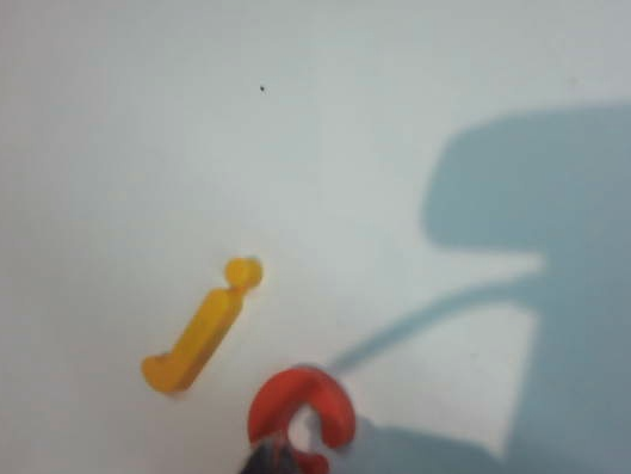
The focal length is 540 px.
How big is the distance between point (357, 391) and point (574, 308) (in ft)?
0.15

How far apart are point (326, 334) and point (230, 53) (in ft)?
0.26

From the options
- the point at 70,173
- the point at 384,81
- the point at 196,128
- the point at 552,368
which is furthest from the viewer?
the point at 70,173

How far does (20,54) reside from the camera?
7.73 inches

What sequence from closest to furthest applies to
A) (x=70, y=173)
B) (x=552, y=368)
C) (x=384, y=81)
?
(x=552, y=368), (x=384, y=81), (x=70, y=173)

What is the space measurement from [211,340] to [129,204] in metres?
0.05

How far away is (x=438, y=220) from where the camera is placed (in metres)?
0.11

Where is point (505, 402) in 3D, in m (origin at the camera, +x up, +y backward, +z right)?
(-0.030, -0.098, 0.035)

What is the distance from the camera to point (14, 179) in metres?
0.19

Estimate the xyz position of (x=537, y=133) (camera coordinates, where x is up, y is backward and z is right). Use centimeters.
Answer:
(2.0, -10.2, 4.2)

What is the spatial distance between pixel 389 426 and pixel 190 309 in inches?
2.36

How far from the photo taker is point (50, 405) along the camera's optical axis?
0.533 feet

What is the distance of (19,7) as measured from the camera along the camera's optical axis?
0.660ft

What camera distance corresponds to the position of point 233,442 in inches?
5.02

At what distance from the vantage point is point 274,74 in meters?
0.14

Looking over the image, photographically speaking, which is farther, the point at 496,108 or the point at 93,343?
the point at 93,343

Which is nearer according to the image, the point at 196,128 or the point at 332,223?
the point at 332,223

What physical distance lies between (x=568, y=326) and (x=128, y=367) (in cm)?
11.1

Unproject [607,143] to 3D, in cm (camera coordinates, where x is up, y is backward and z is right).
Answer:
(1.6, -9.6, 5.2)

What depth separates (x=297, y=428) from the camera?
11.8 cm

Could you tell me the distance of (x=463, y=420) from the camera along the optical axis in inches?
4.00

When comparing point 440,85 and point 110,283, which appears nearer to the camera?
point 440,85

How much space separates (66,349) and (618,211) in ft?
0.49
